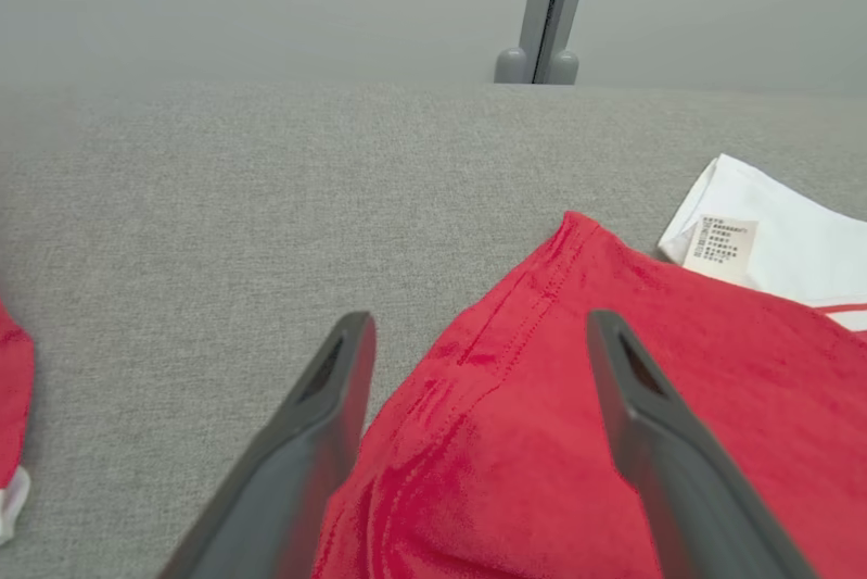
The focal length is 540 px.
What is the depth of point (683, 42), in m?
0.719
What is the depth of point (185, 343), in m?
0.197
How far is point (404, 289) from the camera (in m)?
0.226
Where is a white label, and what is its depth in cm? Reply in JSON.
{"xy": [723, 238], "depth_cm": 23.5}
